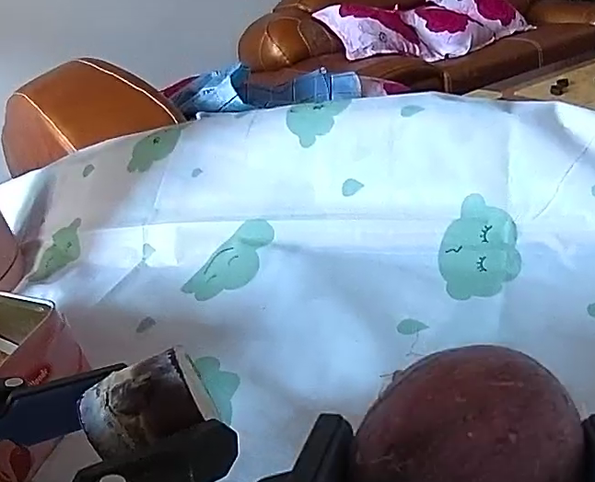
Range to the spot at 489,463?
8.6 centimeters
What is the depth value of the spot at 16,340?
31.1 centimeters
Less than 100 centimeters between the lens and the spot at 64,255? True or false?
True
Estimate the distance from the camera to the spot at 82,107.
132.8 centimeters
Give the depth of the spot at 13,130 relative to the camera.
156.4 centimeters
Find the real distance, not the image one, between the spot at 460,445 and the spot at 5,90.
259.3 centimeters
